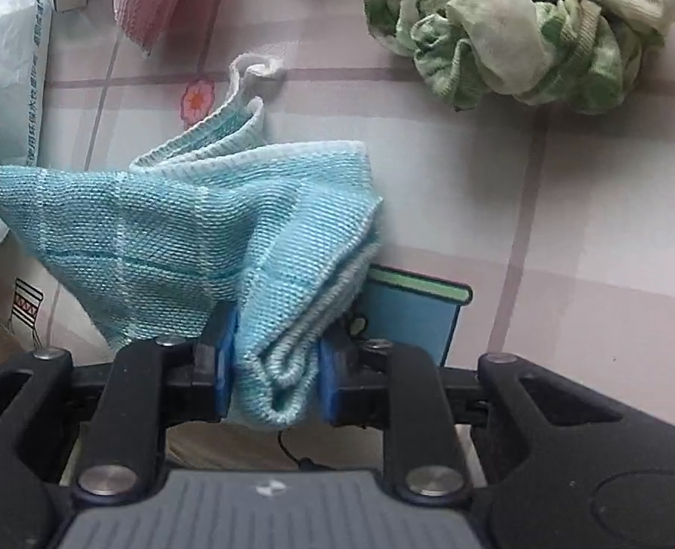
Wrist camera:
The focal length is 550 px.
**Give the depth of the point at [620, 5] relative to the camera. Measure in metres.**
Roughly 0.110 metres.

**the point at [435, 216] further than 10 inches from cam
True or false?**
False.

